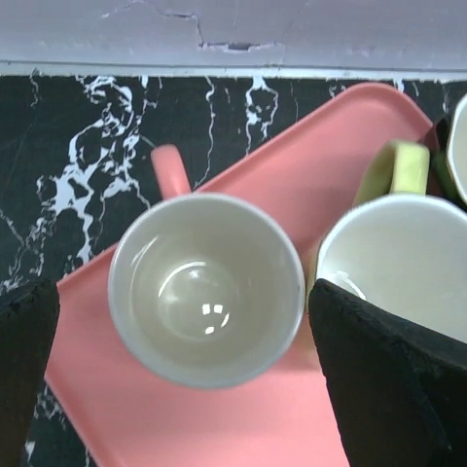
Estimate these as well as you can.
[request] To push the pink mug at (x=205, y=321) away from the yellow-green mug at (x=416, y=272), should I put my hand on the right or left side of the pink mug at (x=205, y=321), as seen from the camera?
[reply] right
[request] Hit the yellow-green mug at (x=416, y=272) sideways toward the nearest side edge of the frame. Which way is that, left or right?
[reply] right
